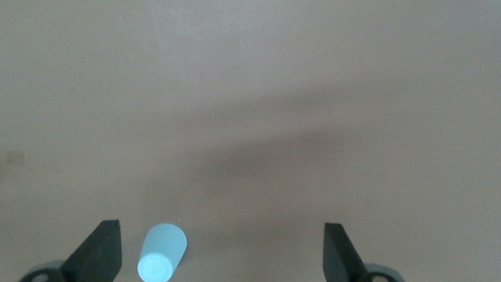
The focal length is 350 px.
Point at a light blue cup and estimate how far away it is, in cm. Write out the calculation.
Pixel: (166, 240)
Endpoints: (144, 245), (178, 262)
Apparent size = √((178 - 144)² + (262 - 245)²) = 38 px
True size ≈ 6.3 cm
Depth = focal length × true size / apparent size = 350 × 6.3 / 38 = 58.0 cm
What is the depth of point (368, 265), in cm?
61.6
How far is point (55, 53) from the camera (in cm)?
57.0
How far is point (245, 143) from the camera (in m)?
0.602
